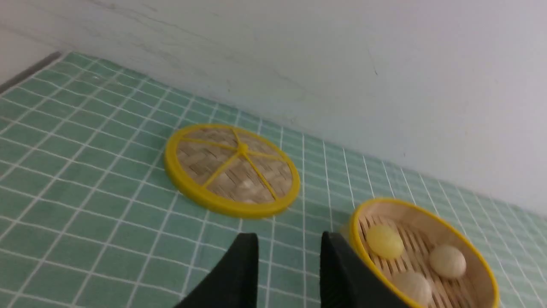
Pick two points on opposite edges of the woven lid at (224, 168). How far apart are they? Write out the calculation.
Physical size ~ 20.5 cm
Edges: (175, 154), (298, 189)
Size in the image = sqrt((298 - 175)**2 + (189 - 154)**2) = 128 px
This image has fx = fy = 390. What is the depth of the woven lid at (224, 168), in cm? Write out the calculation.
Depth = focal length * physical size / size in the image = 390 * 20.5 / 128 = 62.5 cm
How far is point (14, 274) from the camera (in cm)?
37.6
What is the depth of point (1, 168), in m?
0.470
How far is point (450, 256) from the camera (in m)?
0.572
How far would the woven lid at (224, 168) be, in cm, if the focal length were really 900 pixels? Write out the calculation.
Depth = focal length * physical size / size in the image = 900 * 20.5 / 128 = 144.1 cm
